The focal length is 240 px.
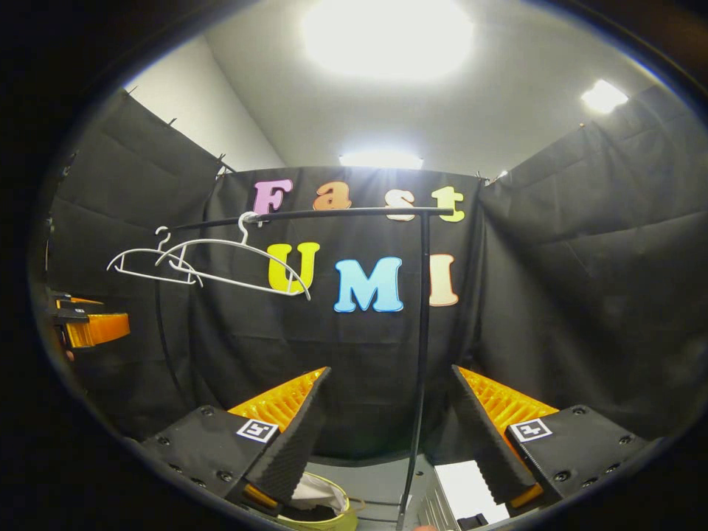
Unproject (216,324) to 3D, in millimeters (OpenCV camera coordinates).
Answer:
(-779, 353, 1115)

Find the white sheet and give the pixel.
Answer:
[468,490]

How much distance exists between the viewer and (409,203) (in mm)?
1254

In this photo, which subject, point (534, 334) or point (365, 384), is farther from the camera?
point (365, 384)

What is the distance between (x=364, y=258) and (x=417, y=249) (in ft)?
0.90

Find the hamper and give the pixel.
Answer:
(318, 501)

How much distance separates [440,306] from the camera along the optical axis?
1.08 meters

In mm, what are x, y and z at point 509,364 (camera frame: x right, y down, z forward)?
(603, 454, 708)

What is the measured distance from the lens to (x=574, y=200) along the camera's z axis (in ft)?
1.65

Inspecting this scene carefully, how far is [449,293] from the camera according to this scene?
1089mm

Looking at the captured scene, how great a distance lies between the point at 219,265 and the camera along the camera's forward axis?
3.953 feet

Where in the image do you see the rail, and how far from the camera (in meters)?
(332, 214), 0.488 meters

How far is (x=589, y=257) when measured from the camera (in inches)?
16.83

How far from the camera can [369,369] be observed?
1.04m

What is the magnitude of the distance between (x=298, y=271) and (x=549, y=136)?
9.936 feet

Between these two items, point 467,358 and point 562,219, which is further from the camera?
point 467,358

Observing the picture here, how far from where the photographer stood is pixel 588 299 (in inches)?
16.51

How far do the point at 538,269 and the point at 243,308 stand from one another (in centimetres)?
137.0

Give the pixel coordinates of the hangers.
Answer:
(140, 263)

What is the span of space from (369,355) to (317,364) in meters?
0.26

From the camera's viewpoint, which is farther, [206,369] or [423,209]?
[206,369]
